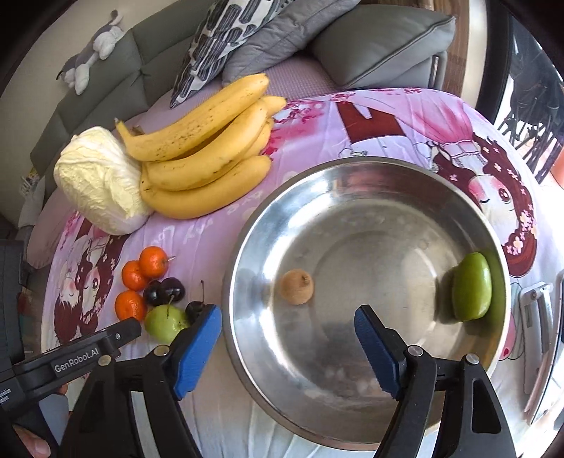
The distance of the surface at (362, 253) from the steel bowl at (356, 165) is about eight centimetres.
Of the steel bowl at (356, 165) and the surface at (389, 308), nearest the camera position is the surface at (389, 308).
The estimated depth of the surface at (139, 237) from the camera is twenty-six centimetres.
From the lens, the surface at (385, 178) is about eighteen centimetres away.
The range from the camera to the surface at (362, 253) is eighteen centimetres.
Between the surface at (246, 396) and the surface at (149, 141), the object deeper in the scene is the surface at (149, 141).
